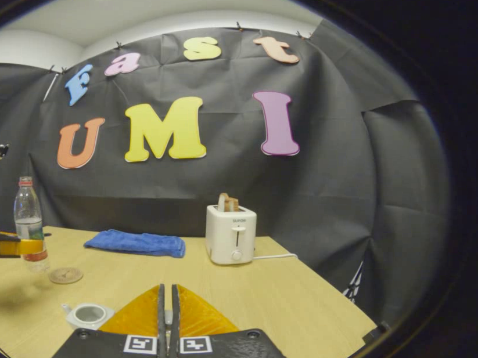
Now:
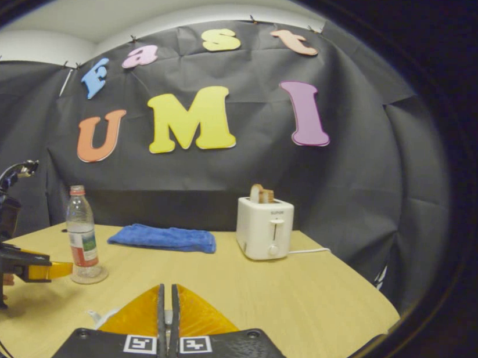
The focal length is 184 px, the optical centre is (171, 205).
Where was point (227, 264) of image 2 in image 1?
[194, 268]
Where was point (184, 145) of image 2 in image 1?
[158, 154]
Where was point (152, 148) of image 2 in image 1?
[127, 157]
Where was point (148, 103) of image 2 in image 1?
[126, 112]
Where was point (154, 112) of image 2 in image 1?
[131, 122]
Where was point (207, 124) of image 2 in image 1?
[179, 134]
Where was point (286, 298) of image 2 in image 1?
[245, 300]
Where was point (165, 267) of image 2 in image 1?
[135, 270]
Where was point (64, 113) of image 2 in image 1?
[46, 118]
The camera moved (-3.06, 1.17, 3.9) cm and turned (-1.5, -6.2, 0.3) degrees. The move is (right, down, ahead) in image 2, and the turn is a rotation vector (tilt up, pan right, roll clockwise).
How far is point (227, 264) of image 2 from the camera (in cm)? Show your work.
In image 1: (194, 268)
Lens distortion: too large to triangulate
Depth ≈ 43.5 cm
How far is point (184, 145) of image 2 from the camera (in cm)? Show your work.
In image 1: (158, 154)
Lens distortion: too large to triangulate
Depth ≈ 68.4 cm
